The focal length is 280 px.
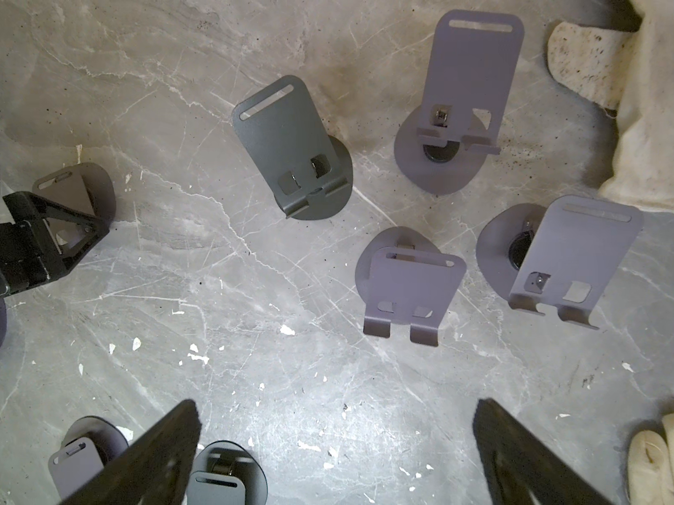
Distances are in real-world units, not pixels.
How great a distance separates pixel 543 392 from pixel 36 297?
1.764ft

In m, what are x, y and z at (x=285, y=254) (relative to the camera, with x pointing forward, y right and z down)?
(0.290, -0.052, 0.002)

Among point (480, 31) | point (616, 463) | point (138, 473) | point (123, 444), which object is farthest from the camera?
point (123, 444)

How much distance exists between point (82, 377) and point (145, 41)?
1.168 ft

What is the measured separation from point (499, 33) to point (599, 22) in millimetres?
168

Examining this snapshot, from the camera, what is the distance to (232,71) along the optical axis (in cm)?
30.4

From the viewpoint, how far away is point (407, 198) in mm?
281

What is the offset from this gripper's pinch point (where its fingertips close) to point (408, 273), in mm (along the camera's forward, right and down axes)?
(93, 48, -38)

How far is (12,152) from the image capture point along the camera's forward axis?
1.070 feet

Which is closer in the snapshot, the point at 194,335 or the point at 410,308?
the point at 410,308

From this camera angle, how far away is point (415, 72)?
286 mm

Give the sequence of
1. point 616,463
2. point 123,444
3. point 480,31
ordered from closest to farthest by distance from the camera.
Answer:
point 480,31 < point 616,463 < point 123,444

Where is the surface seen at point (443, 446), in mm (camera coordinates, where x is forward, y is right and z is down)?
(269, 100, 171)

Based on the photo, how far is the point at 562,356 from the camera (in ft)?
0.861

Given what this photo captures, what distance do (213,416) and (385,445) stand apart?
176mm

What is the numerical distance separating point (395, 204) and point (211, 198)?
192 millimetres

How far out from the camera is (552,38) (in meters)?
0.274

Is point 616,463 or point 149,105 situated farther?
point 149,105

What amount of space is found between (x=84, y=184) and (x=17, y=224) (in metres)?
0.096

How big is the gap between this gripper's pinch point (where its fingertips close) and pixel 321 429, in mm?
217

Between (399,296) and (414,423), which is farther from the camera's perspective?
(414,423)

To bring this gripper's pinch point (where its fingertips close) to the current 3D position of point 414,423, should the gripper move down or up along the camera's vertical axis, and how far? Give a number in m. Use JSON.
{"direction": "down", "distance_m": 0.101}

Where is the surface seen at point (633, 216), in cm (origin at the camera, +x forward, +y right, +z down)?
(19.1, 19.5, -2.2)

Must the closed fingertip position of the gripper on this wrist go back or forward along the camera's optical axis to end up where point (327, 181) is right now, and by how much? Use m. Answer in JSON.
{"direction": "forward", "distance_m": 0.140}

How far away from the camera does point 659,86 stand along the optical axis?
234mm

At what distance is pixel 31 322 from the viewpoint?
0.315 m

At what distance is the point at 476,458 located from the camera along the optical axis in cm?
26.6
